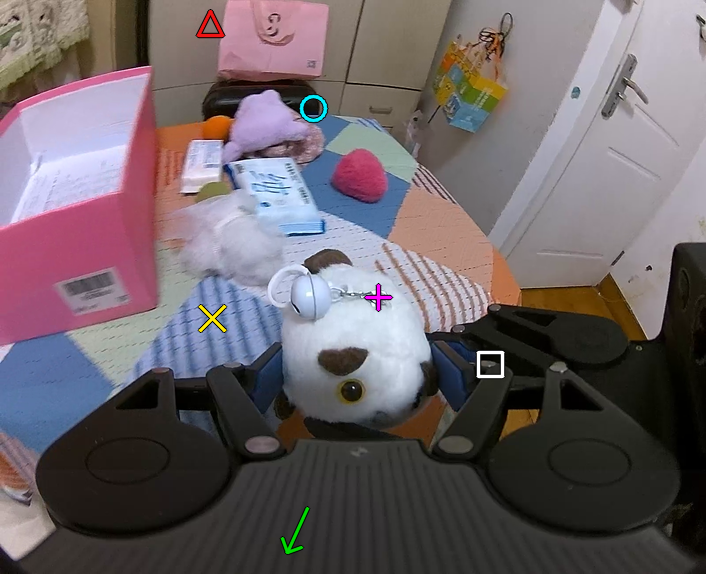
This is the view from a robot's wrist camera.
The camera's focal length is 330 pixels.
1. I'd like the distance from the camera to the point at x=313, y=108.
The point at x=313, y=108 is at a depth of 88.8 centimetres.
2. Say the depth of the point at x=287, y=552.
Relative to the camera, the point at x=287, y=552 sits at a depth of 3.4 centimetres.
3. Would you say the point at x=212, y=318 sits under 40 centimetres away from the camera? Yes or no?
yes
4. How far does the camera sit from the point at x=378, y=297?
The point at x=378, y=297 is at a depth of 14.9 centimetres.
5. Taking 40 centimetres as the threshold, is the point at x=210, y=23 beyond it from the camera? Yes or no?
yes
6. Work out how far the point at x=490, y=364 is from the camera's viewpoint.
The point at x=490, y=364 lies at roughly 10.4 centimetres from the camera.
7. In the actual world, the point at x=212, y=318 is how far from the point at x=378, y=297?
From the point at x=212, y=318 to the point at x=378, y=297 it is 13.8 centimetres.
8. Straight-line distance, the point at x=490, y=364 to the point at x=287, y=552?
Measured point to point, the point at x=490, y=364 and the point at x=287, y=552 are 9.0 centimetres apart.
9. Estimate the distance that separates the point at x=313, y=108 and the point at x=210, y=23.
Going straight from the point at x=313, y=108 to the point at x=210, y=23 covers 45.6 centimetres.
